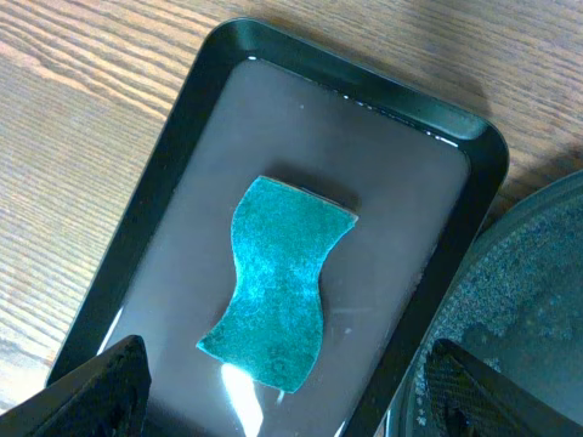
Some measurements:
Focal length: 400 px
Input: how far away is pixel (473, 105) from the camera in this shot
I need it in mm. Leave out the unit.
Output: 258
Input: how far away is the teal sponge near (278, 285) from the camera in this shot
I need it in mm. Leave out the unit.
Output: 236
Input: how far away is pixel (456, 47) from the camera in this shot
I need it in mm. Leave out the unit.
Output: 259
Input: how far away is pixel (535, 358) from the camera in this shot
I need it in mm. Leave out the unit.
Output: 247
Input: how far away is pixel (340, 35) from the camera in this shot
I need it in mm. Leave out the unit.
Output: 267
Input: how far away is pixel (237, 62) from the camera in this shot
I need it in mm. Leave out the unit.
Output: 269
